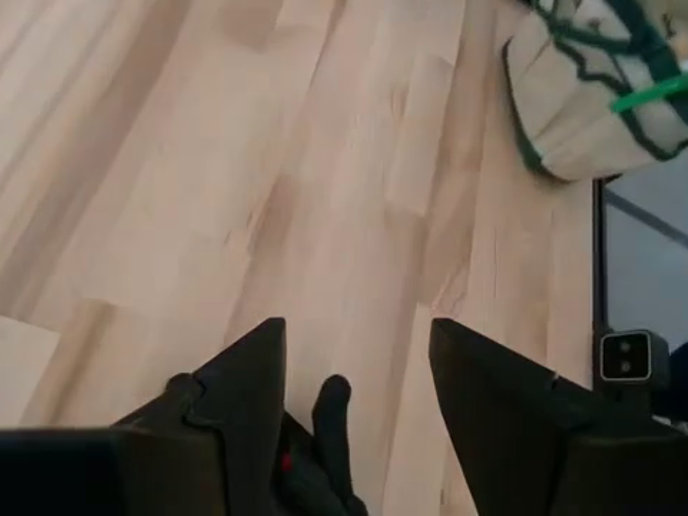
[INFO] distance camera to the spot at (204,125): 14 inches.
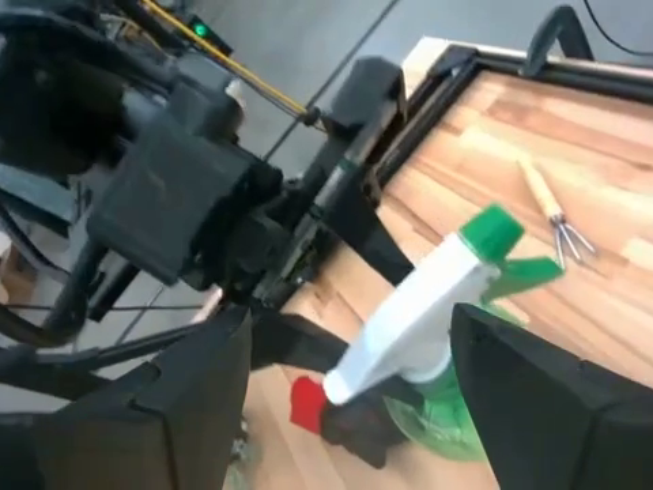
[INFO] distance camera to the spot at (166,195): 5 inches.
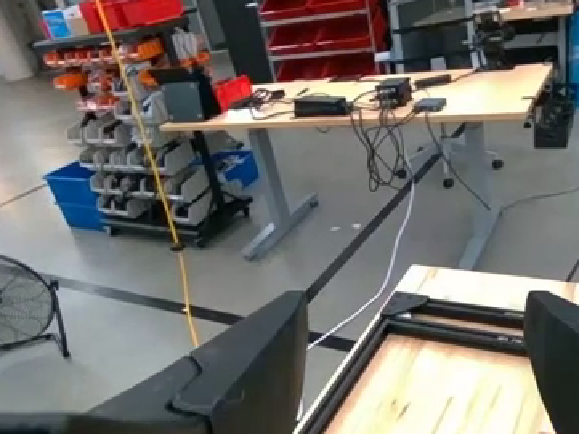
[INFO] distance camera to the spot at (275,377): 3 inches.
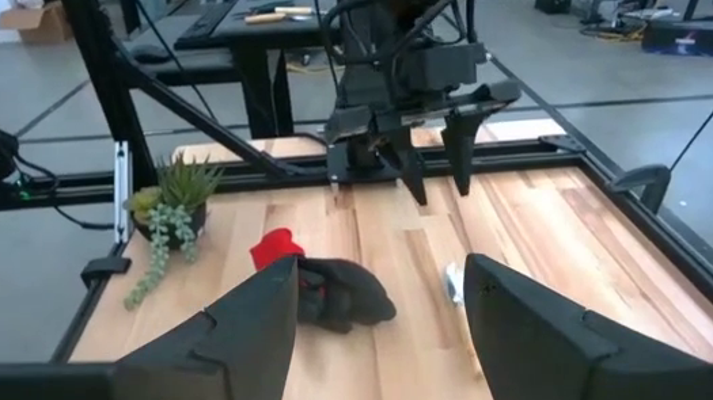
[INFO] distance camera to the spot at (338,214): 26 inches.
